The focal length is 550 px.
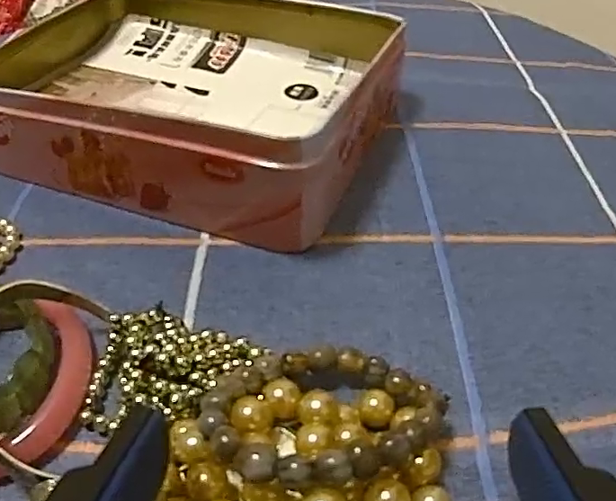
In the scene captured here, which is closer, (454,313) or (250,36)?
(454,313)

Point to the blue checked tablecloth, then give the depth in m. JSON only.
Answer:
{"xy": [530, 288], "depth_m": 0.198}

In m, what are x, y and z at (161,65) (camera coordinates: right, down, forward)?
(-0.090, -0.113, 0.316)

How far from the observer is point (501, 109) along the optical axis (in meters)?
0.300

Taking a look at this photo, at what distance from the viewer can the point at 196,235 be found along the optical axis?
21.5 cm

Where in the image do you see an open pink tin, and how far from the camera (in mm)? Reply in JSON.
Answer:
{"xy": [186, 127], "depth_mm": 188}

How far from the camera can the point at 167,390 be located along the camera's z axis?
0.150 metres

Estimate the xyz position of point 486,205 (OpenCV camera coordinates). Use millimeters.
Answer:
(79, -20, 234)

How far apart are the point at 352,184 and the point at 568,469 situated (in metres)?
0.173

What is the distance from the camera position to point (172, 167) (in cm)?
20.0

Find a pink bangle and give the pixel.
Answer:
[75, 363]

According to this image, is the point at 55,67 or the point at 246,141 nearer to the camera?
the point at 246,141

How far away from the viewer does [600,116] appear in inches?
11.82

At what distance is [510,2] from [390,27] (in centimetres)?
122.7

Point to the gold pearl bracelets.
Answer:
(313, 495)

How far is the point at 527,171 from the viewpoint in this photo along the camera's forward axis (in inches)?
10.08

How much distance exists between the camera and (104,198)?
0.226 meters

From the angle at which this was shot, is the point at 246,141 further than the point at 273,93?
No

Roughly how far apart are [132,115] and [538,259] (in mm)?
168

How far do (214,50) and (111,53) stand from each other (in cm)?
6.9

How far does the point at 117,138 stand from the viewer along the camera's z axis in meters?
0.201
